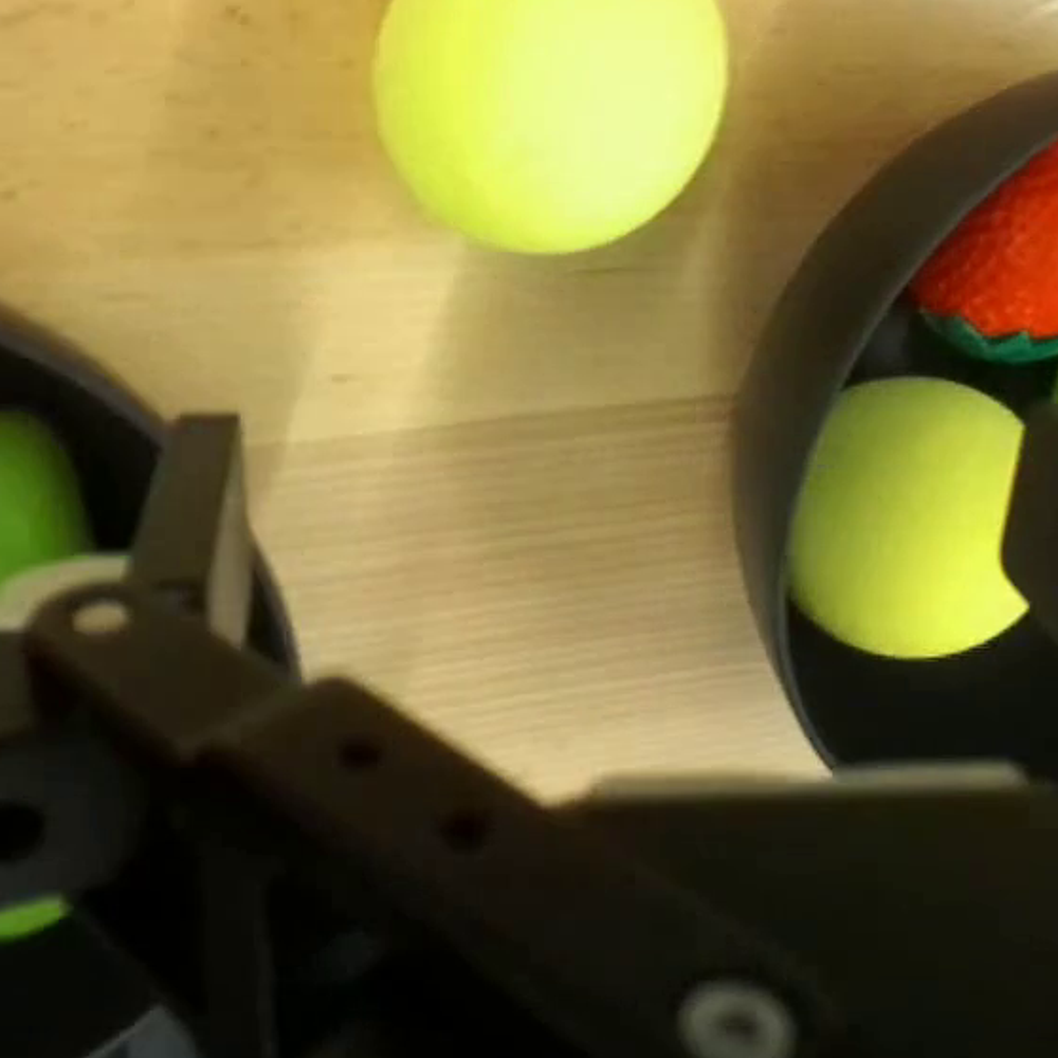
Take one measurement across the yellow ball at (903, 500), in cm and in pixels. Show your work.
True span ≈ 5.8 cm
Edge pixels: (901, 378), (907, 658)
Apparent span = √((907 − 901)² + (658 − 378)²) = 280 px
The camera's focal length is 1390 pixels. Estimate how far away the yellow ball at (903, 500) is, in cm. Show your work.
Depth = focal length × true span / apparent span = 1390 × 5.8 / 280 = 28.8 cm
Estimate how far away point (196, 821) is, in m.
0.10
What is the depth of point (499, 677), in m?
0.33
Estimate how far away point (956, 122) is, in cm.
26.6
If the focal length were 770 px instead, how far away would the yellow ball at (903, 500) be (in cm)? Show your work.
Depth = focal length × true span / apparent span = 770 × 5.8 / 280 = 15.9 cm
